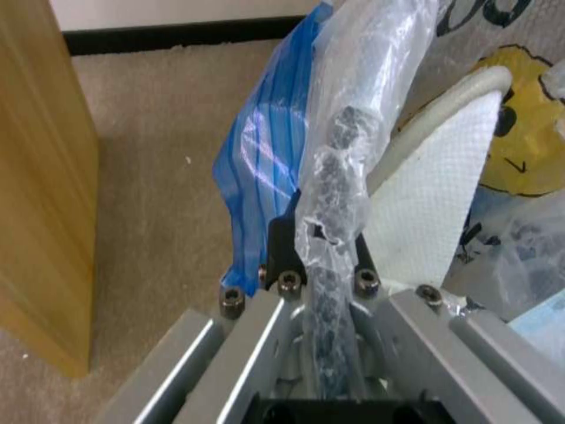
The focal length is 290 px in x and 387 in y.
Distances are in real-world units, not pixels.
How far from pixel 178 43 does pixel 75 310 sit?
1.963ft

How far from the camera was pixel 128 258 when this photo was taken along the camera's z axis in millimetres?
492

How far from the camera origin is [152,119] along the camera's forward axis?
2.135ft

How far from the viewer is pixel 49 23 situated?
0.42m

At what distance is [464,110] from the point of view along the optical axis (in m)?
0.14

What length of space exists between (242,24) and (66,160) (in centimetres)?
57.9

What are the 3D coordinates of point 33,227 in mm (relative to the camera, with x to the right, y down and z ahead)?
(-271, 13, 310)

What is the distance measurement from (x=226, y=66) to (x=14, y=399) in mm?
668

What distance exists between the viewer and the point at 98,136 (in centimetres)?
60.4

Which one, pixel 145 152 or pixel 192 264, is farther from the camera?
pixel 145 152

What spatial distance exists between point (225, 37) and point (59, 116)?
52.5 cm

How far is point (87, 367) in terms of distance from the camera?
0.41m

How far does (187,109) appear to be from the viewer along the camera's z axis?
26.96 inches

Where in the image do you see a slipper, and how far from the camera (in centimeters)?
(435, 201), 15.0 centimeters

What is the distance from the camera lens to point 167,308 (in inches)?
18.14

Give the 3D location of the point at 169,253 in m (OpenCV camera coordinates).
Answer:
(-0.199, 0.055, 0.506)

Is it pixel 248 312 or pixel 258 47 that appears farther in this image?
pixel 258 47

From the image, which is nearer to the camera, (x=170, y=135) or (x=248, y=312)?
(x=248, y=312)
